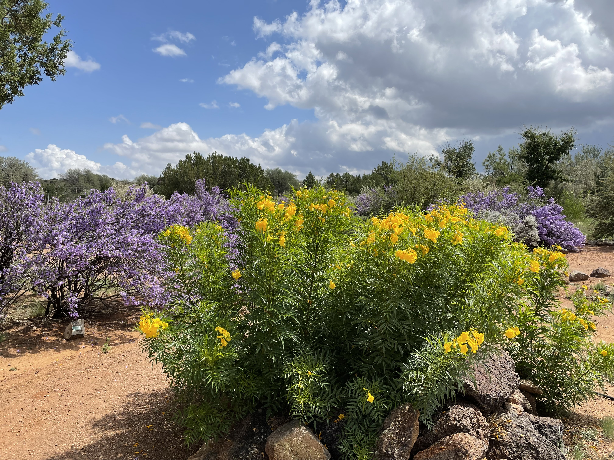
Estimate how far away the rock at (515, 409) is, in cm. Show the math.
Edge pixels: (503, 405), (524, 410)
Physical size ≈ 15.9 cm
Size in pixels = √((524 − 503)² + (410 − 405)²) = 22 px
Focal length ≈ 350 px
Distance = focal length × physical size / size in pixels = 350 × 15.9 / 22 = 253.0 cm
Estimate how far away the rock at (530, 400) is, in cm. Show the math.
Edge pixels: (527, 391), (535, 415)
Physical size ≈ 21.6 cm
Size in pixels = √((535 − 527)² + (415 − 391)²) = 25 px
Distance = focal length × physical size / size in pixels = 350 × 21.6 / 25 = 302.4 cm
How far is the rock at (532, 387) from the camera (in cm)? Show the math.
Edge pixels: (519, 384), (543, 391)
Physical size ≈ 21.3 cm
Size in pixels = √((543 − 519)² + (391 − 384)²) = 25 px
Distance = focal length × physical size / size in pixels = 350 × 21.3 / 25 = 298.2 cm
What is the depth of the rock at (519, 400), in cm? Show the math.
Edge pixels: (508, 397), (532, 408)
Physical size ≈ 21.2 cm
Size in pixels = √((532 − 508)² + (408 − 397)²) = 26 px
Distance = focal length × physical size / size in pixels = 350 × 21.2 / 26 = 285.4 cm
